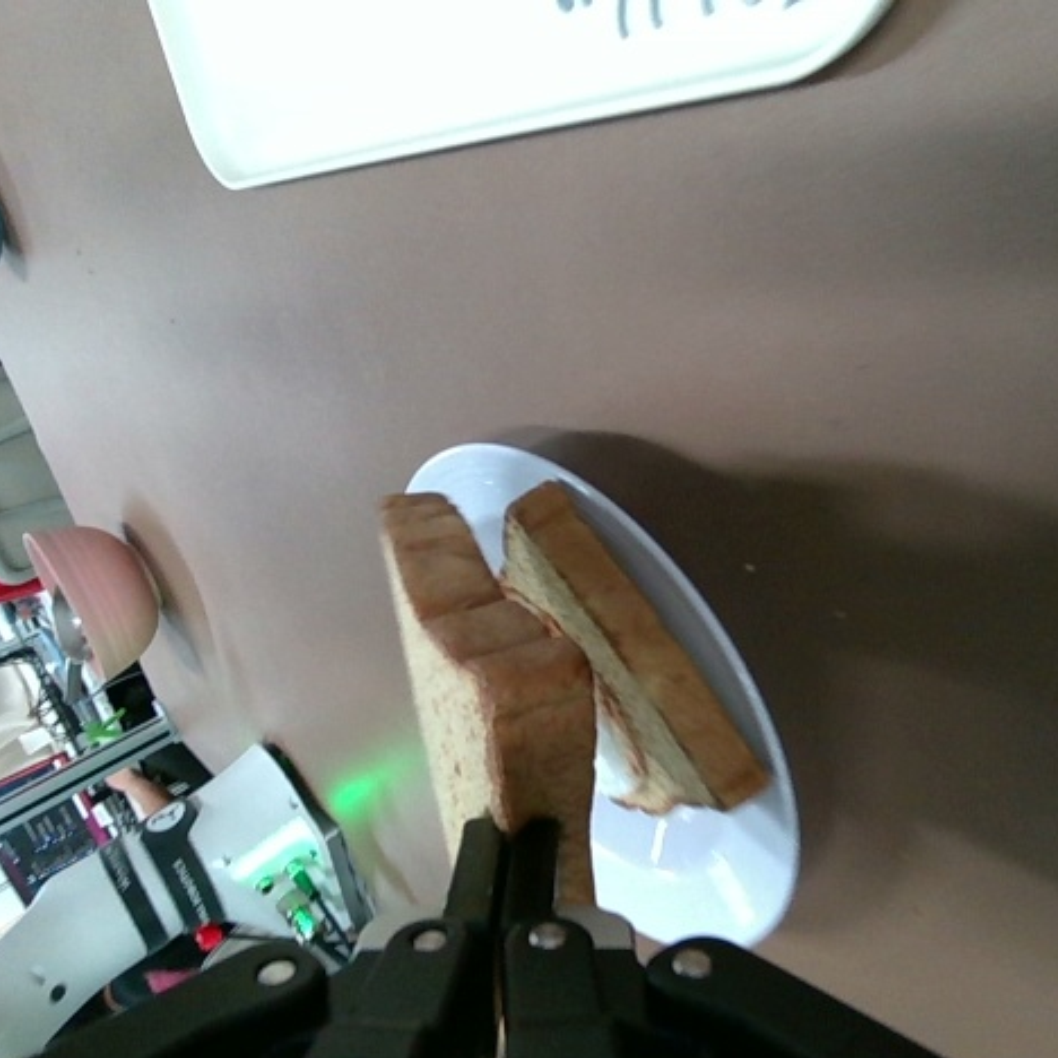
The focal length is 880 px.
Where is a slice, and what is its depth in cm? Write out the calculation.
Pixel: (683, 751)
Edge pixels: (507, 512), (705, 806)
Size in the image = √((705 − 507)² + (806 − 512)²) = 354 px
True size ≈ 11.0 cm
Distance from the camera = focal length × true size ÷ size in the image = 880 × 11.0 ÷ 354 = 27.3 cm
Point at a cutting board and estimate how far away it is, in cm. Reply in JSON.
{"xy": [297, 89], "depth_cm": 36.1}
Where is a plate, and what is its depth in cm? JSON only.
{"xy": [688, 871], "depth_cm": 33.7}
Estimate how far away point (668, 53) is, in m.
0.225
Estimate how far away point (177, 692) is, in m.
1.272
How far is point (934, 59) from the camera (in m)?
0.181
